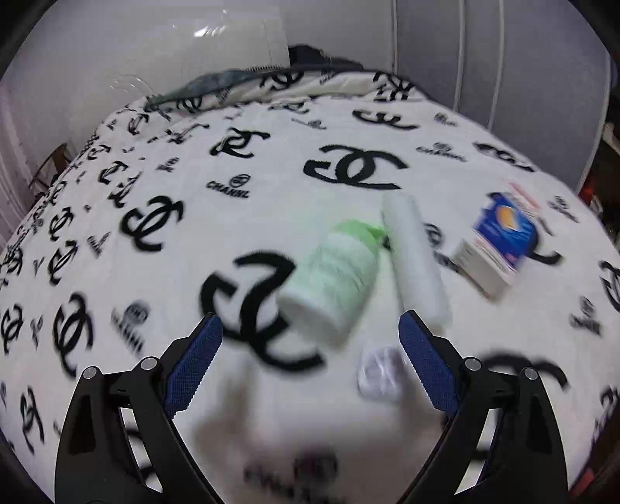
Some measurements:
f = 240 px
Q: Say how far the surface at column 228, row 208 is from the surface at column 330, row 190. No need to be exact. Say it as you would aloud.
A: eleven centimetres
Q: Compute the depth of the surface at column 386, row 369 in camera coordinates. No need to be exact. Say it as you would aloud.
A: thirteen centimetres
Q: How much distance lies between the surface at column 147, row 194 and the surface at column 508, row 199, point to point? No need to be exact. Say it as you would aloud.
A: forty-five centimetres
